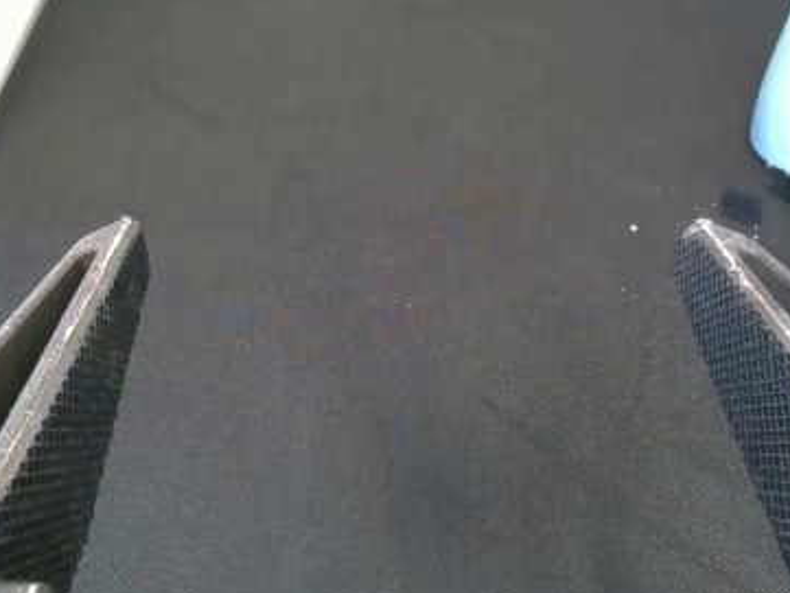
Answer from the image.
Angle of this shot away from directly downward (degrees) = 38
